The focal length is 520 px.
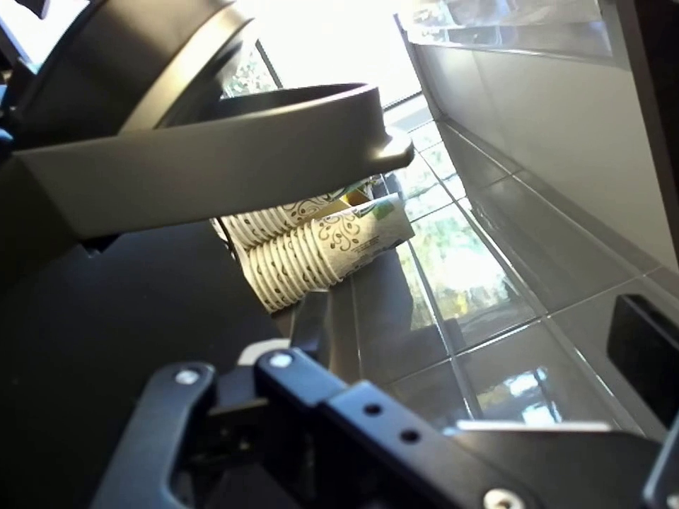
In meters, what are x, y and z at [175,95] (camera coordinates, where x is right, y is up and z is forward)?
(-0.055, 0.054, 0.179)

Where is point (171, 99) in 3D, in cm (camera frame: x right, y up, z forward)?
(-5.6, 5.2, 17.9)

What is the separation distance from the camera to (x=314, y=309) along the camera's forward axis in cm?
14.3

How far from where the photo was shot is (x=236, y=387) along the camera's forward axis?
0.379 feet

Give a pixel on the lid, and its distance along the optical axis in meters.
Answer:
(112, 64), 0.176 meters

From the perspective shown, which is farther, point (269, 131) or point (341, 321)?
point (341, 321)

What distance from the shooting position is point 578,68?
0.461 m

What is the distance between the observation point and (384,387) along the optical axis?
0.558m

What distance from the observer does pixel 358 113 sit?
0.636 feet

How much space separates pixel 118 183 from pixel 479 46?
66.8cm

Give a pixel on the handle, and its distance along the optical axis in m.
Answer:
(218,163), 0.178 m

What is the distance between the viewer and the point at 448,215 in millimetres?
883

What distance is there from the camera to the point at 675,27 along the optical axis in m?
0.297

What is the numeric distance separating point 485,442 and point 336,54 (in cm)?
418.3

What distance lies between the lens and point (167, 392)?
10.5cm

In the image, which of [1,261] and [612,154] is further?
[612,154]

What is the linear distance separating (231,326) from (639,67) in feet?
0.973

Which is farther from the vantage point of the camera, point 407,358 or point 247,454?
point 407,358

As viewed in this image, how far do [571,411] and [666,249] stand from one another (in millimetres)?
198
